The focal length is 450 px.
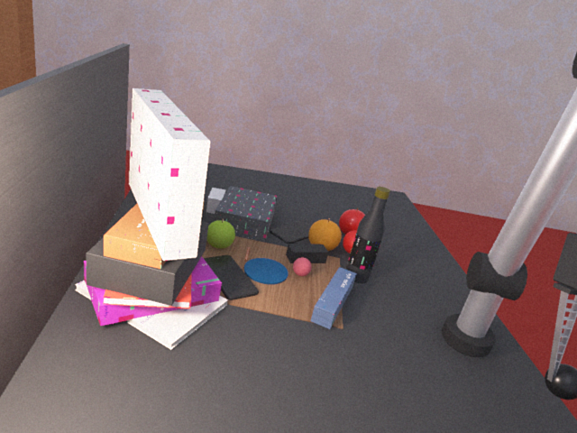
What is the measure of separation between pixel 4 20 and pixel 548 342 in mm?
3125

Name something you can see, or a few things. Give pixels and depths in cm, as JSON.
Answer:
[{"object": "phone", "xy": [293, 231], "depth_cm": 122.5}, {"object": "coaster", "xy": [266, 271], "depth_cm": 102.5}, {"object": "ball", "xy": [302, 266], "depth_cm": 101.6}, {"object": "box", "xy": [247, 212], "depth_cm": 115.1}]

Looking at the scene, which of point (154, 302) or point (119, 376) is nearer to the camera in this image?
point (119, 376)

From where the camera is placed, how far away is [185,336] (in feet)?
2.59

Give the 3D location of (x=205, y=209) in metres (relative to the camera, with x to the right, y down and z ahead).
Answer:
(-0.236, -0.019, 1.258)

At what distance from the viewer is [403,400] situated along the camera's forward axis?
76.5 cm

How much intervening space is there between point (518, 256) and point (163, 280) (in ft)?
2.03

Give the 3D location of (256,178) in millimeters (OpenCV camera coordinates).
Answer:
(-112, -133, 1548)

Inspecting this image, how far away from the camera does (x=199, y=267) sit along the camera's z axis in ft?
2.92

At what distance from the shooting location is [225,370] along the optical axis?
29.30 inches

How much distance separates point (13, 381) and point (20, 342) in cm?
27.9

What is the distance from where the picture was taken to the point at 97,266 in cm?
73.2

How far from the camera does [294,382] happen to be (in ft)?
2.47

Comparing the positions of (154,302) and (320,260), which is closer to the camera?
(154,302)

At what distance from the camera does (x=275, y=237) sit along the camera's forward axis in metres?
1.19

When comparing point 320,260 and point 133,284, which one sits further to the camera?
point 320,260

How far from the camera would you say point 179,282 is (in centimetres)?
76.7

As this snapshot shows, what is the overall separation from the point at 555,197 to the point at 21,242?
3.092ft
